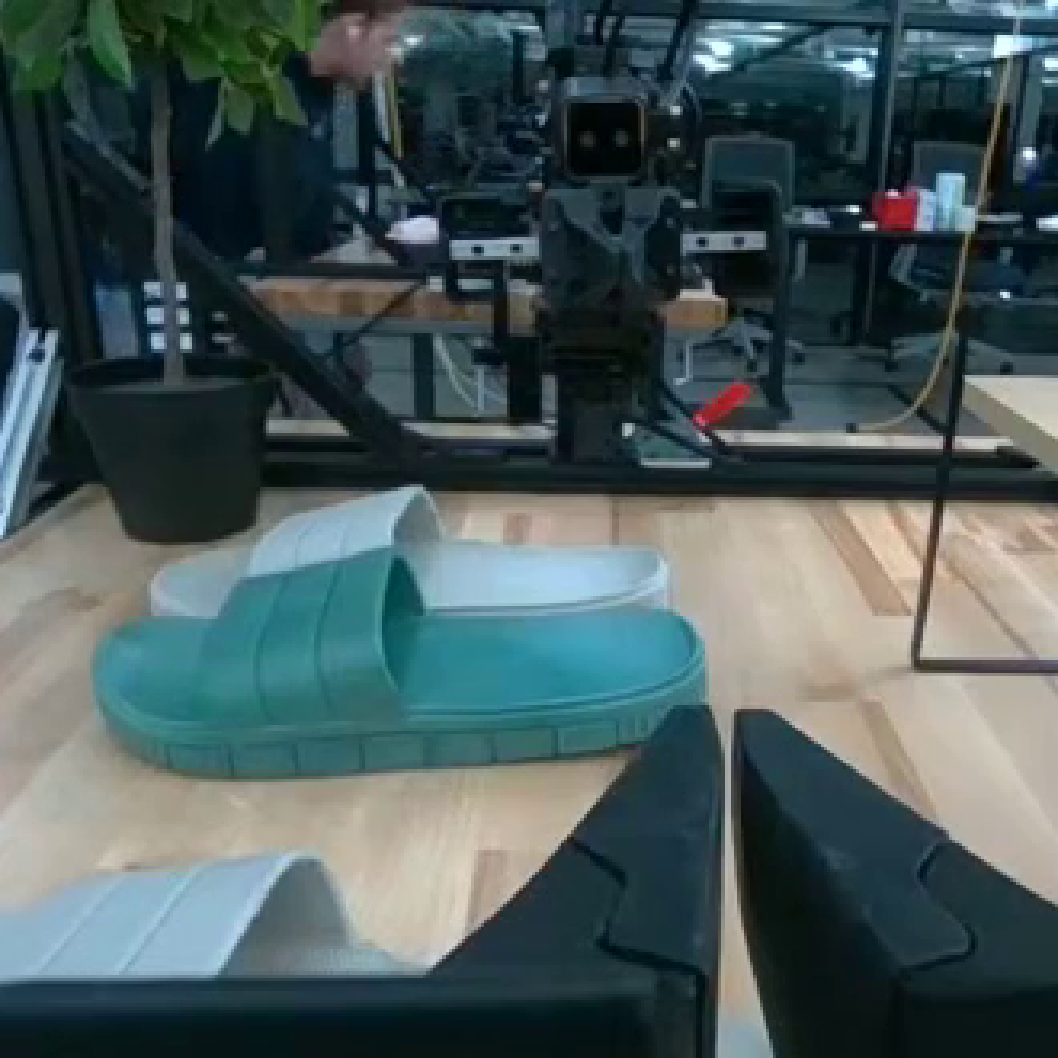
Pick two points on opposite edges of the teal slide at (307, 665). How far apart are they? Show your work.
Physical size ≈ 25.5 cm
Endpoints: (94, 681), (695, 638)
Size in the image = sqrt((695 - 94)^2 + (681 - 638)^2) = 603 px
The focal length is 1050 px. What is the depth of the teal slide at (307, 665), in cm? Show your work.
Distance = focal length * physical size / size in the image = 1050 * 25.5 / 603 = 44.4 cm
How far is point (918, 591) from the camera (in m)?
0.62
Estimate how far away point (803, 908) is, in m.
0.08
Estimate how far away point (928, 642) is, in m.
0.56
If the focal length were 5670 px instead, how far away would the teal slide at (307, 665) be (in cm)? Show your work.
Distance = focal length * physical size / size in the image = 5670 * 25.5 / 603 = 239.8 cm
